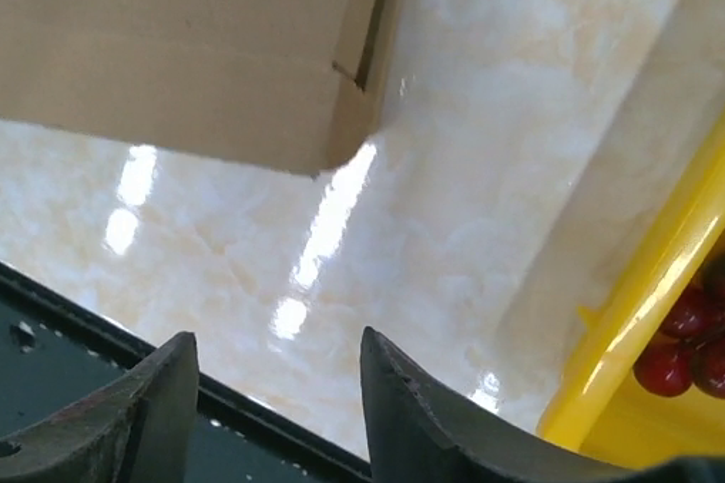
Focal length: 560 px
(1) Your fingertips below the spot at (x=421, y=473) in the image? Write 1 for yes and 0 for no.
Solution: 0.
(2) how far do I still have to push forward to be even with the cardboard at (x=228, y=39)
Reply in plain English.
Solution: Along where the gripper points, the separation between its tips and the cardboard at (x=228, y=39) is 0.067 m.
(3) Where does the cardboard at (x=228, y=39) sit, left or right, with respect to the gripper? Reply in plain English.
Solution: The side of the gripper that the cardboard at (x=228, y=39) is on is the left.
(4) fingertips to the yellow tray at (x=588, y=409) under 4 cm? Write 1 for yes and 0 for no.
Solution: 0
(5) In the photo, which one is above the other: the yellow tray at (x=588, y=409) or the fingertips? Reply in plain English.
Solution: In the photo, the fingertips are above the yellow tray at (x=588, y=409).
